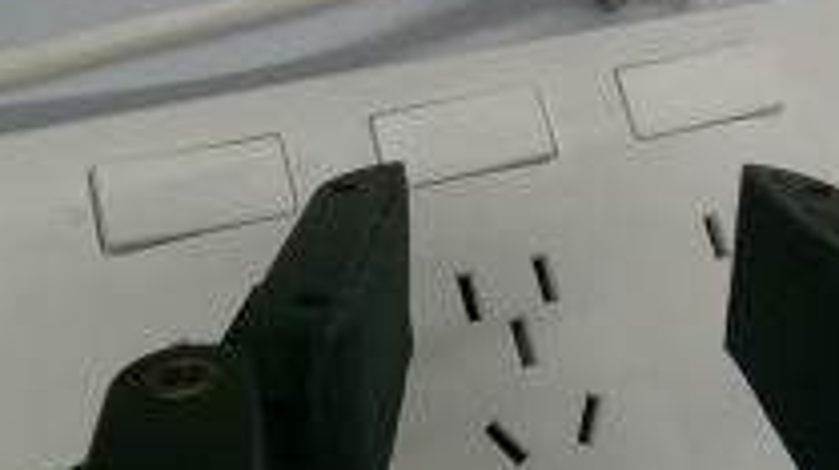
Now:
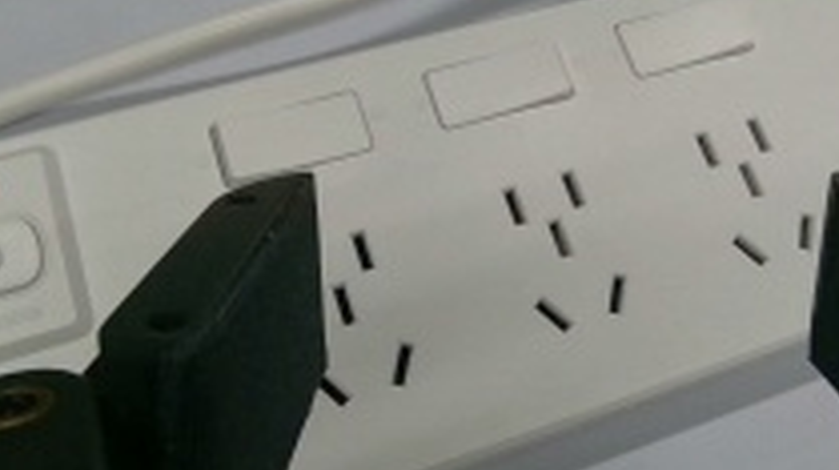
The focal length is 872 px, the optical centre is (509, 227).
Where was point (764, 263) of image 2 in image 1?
hidden
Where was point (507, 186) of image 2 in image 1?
[462, 271]
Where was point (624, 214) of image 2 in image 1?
[605, 315]
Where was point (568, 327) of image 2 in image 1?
[524, 459]
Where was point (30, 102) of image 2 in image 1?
out of view
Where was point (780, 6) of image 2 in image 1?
[819, 57]
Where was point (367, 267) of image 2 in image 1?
hidden
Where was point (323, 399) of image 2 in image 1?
out of view
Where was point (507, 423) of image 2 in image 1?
out of view
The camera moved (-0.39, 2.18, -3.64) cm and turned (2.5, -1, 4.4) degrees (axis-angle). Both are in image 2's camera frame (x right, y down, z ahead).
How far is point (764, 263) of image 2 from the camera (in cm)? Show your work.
Same point in image 1: hidden, so can't triangulate
Depth by eye ≈ 17.7 cm
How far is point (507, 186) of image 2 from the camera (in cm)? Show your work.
Same point in image 1: (462, 271)
Lens distortion: small
Without the rotation = (462, 271) rotated by (-2.5, 1, -4.4) degrees = (482, 312)
Disparity in y = 312 - 186 = 126 px
Pixels from centre = 312 - 227 = 85 px
Depth = (focal length * move down - pixels from centre * move ahead) / disparity = (872 * 2.18 - 85 * (-3.64)) / 126 = (1900.96 - (-309.4)) / 126 = 2210.36 / 126 = 17.5 cm
